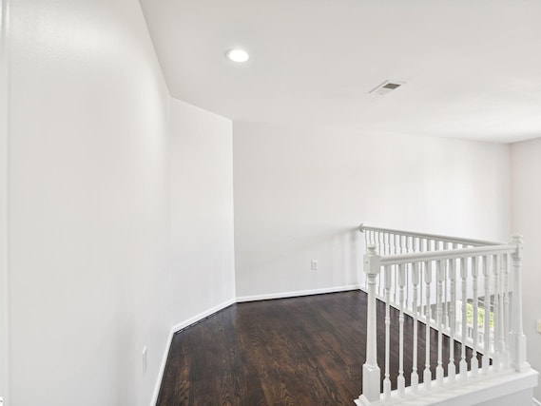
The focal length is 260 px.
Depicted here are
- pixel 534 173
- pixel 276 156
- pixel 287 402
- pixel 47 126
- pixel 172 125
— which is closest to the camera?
pixel 47 126

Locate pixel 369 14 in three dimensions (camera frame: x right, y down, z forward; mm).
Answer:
(585, -1106, 1478)

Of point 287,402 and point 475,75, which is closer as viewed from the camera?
point 287,402

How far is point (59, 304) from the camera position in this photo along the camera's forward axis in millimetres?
719

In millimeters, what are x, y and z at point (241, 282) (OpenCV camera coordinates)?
(-378, 1052, 3376)

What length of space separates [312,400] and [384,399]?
45 centimetres

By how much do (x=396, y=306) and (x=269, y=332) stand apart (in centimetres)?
153

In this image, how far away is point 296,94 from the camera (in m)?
2.60

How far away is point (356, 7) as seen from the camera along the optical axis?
1.42m

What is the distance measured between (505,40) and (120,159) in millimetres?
2493

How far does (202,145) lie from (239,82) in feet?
3.02

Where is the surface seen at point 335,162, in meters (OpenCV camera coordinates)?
(0.96, -0.60, 3.72)

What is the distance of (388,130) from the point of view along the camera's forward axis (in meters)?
3.85

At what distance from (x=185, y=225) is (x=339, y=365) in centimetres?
194

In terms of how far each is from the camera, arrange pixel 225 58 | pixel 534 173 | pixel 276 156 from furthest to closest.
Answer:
pixel 534 173 → pixel 276 156 → pixel 225 58

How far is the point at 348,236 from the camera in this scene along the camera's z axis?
12.2 feet

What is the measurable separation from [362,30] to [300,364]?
8.06 ft

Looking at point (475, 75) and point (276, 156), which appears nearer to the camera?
point (475, 75)

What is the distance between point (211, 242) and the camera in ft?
10.0

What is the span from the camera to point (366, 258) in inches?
63.2

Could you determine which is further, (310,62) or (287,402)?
(310,62)

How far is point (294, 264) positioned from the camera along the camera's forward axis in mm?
3532

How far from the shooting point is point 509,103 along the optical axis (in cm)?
274
